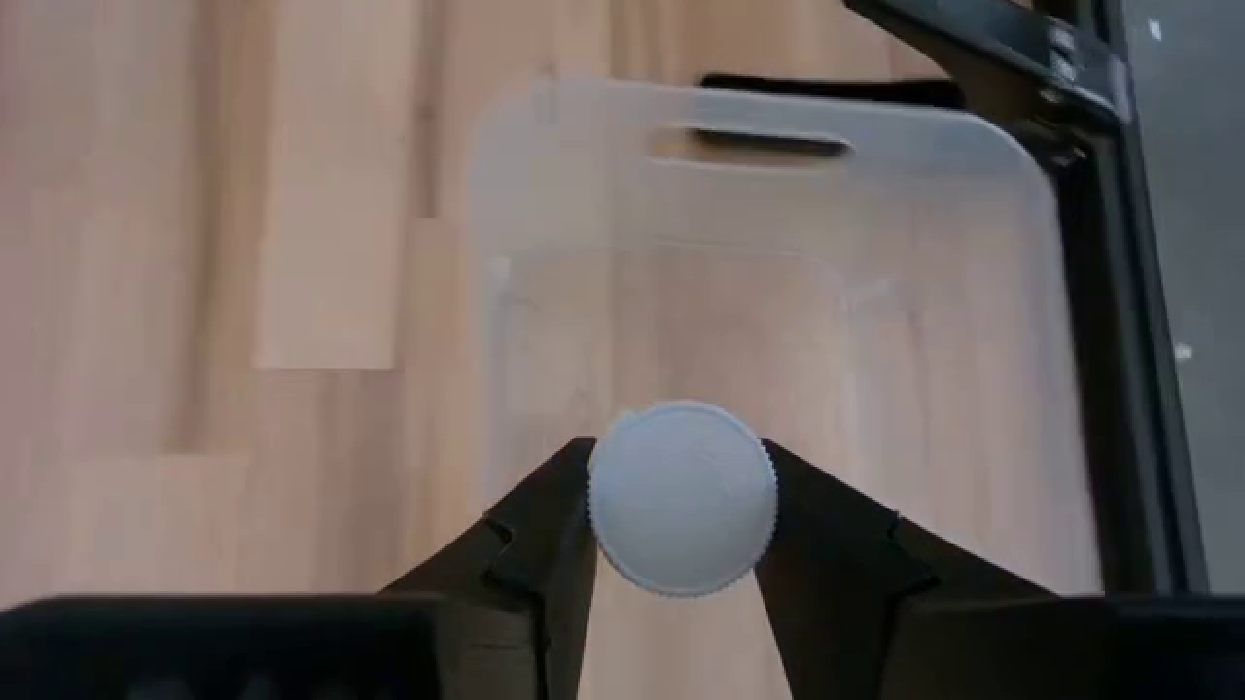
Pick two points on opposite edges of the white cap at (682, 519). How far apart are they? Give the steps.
True size ≈ 2.5 cm
Endpoints: (682, 401), (682, 597)
Size in pixels = 597 - 401 = 196 px
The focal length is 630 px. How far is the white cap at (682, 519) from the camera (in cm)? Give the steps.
Depth = focal length · true size / size in pixels = 630 · 2.5 / 196 = 8.0 cm
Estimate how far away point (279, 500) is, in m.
0.194
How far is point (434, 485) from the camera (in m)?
0.202
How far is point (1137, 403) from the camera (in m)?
0.236
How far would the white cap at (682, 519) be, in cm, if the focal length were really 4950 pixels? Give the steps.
Depth = focal length · true size / size in pixels = 4950 · 2.5 / 196 = 63.1 cm
